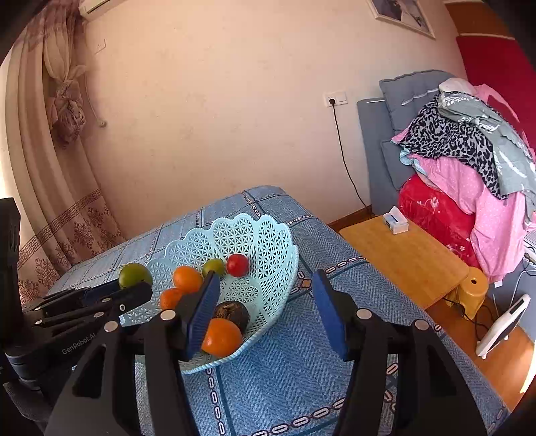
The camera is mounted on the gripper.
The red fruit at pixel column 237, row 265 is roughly 0.028 m across.
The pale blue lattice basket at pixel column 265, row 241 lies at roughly 0.251 m from the camera.
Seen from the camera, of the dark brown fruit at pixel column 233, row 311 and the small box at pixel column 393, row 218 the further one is the small box.
